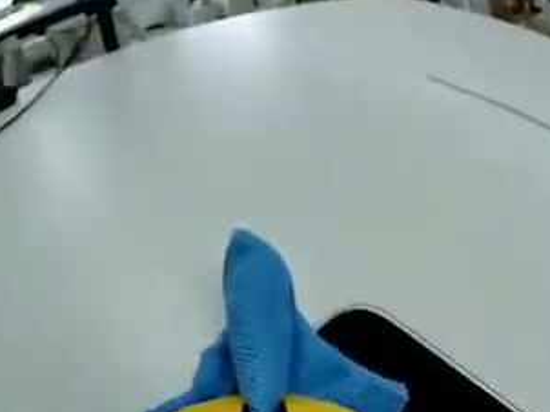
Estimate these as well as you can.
* **camera range to pixel (139, 283):** 18 cm
* **pixel (241, 39) depth estimate:** 55 cm
* **lens-to-pixel (445, 318) distance:** 16 cm
* **pixel (46, 132) or pixel (122, 341) farther away:** pixel (46, 132)
